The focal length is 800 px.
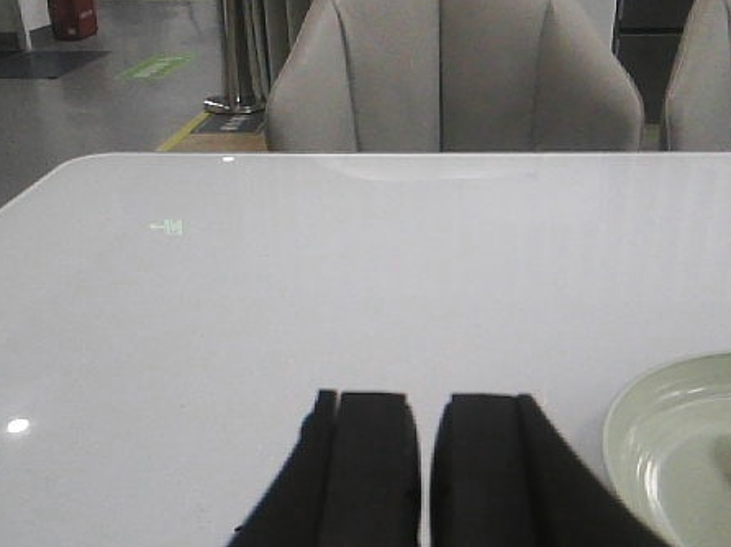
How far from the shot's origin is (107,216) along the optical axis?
71.0 centimetres

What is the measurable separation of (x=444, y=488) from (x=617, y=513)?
0.065ft

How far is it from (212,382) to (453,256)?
0.227 meters

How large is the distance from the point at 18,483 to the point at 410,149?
0.802m

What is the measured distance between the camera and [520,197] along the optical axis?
734 millimetres

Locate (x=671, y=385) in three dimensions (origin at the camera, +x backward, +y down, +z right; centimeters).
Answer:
(-40.7, 5.8, 15.8)

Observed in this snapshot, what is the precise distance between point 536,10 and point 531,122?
0.485 ft

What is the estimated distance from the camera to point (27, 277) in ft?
2.008

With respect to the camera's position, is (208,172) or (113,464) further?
(208,172)

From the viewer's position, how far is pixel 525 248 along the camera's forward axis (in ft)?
2.070

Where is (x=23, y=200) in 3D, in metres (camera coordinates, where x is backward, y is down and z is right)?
(-0.745, -0.065, -0.302)

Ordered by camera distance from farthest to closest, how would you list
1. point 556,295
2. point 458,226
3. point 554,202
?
point 554,202
point 458,226
point 556,295

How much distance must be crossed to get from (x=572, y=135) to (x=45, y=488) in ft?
2.705

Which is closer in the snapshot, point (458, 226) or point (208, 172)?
point (458, 226)

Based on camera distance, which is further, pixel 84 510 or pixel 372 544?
pixel 84 510

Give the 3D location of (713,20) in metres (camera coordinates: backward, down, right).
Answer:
(-1.047, -0.340, 0.467)

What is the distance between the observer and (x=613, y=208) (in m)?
0.700

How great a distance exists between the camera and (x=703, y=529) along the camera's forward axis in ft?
1.098

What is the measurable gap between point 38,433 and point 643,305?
0.376 metres

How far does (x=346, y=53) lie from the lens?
1067mm

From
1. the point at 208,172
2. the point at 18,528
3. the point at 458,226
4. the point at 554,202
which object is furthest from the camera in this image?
the point at 208,172

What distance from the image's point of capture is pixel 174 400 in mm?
459

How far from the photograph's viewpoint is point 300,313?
54.5cm
